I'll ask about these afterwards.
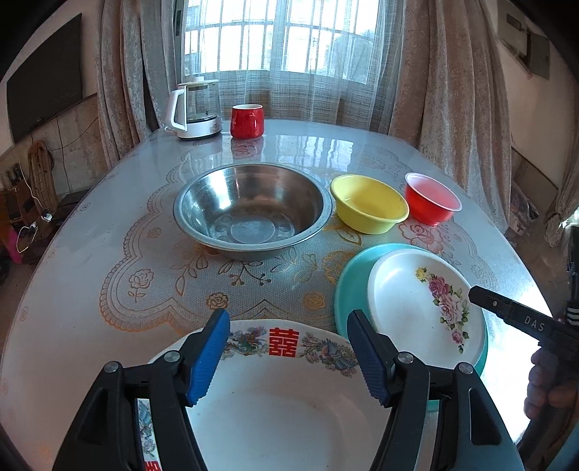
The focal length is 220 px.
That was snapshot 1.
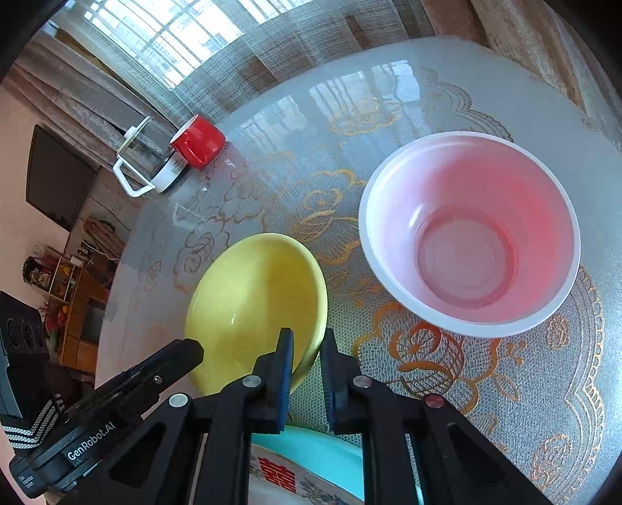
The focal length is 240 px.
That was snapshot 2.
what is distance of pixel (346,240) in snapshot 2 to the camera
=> 17.9 cm
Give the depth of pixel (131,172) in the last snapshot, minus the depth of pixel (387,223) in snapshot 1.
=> 14.3 cm
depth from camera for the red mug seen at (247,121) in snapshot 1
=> 47.7 cm
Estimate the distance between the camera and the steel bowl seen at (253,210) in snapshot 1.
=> 30.1 cm
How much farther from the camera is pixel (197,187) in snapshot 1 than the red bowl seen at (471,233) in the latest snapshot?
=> 12.7 cm
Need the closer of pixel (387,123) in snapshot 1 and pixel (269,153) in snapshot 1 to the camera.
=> Pixel (269,153) in snapshot 1
